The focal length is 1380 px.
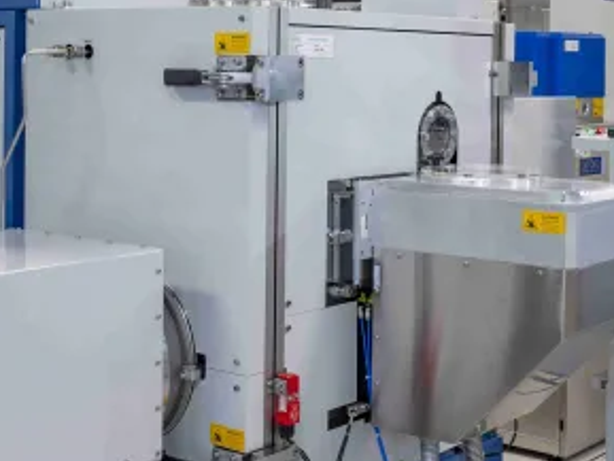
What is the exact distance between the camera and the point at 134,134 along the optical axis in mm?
2075

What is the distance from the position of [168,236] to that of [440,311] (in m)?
0.42

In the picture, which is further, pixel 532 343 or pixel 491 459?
pixel 491 459

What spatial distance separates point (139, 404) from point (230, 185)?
1.11 feet

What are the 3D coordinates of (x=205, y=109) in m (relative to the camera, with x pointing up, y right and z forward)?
(0.17, -0.14, 1.96)

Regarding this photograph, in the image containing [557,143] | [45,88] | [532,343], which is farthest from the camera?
[557,143]

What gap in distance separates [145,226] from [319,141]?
0.99ft

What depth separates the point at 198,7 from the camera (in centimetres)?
197

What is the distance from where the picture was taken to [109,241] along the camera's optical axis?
84.6 inches

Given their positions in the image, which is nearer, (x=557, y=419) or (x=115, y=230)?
(x=115, y=230)

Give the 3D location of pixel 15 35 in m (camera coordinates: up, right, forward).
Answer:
(0.31, -0.46, 2.25)

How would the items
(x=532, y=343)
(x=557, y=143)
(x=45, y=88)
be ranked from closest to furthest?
(x=532, y=343)
(x=45, y=88)
(x=557, y=143)

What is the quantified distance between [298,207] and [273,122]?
0.13 meters

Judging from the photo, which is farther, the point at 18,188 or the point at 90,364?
the point at 18,188

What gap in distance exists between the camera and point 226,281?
6.50 ft

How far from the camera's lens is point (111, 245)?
204 cm

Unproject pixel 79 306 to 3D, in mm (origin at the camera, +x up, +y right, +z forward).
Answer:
(-102, -302, 1887)

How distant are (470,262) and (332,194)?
0.83ft

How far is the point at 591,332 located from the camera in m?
1.92

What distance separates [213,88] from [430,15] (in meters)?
0.46

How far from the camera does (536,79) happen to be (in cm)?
245

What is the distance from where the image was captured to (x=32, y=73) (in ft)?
7.29

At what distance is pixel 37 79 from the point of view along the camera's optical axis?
2216 mm
